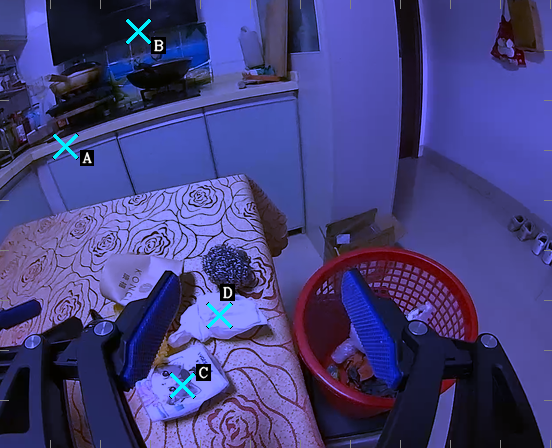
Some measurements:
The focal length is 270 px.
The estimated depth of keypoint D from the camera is 240 mm.
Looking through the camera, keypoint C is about 180 mm away.
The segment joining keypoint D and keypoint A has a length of 1058 mm.
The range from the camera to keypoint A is 813 mm.
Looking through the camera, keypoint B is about 994 mm away.
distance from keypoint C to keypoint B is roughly 1522 mm
